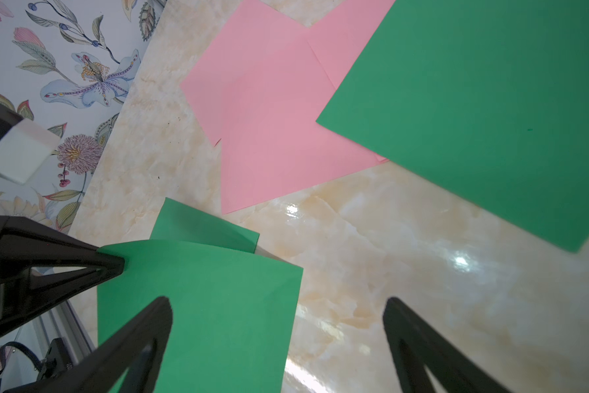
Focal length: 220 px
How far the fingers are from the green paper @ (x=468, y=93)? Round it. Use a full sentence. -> The green paper @ (x=468, y=93) is located 20 centimeters from the end effector's fingertips.
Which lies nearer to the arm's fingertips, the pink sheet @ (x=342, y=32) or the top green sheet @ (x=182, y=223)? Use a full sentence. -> Comparing the pink sheet @ (x=342, y=32) with the top green sheet @ (x=182, y=223), the fingertips are nearer to the top green sheet.
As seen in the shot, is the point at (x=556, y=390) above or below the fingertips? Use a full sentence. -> The point at (x=556, y=390) appears below the fingertips in the shot.
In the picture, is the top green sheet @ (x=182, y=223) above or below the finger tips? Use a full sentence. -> The top green sheet @ (x=182, y=223) appears above the finger tips in the picture.
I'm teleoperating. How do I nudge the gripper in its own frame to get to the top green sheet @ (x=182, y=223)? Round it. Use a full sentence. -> The TCP reaches the top green sheet @ (x=182, y=223) after a tool-frame translation of 13 centimeters to the left, 8 centimeters down and 18 centimeters forward.
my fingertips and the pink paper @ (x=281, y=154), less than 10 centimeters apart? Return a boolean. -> False
